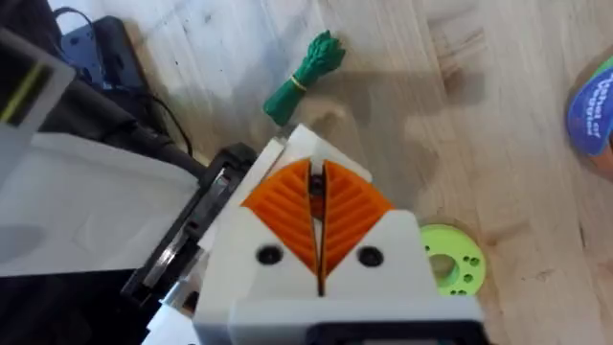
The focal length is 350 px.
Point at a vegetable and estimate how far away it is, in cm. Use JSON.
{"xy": [306, 71], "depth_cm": 33.4}
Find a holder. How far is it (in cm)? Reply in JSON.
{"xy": [204, 208], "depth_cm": 18.5}
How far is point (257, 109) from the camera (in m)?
0.371
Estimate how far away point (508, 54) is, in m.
0.329
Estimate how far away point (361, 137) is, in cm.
36.4
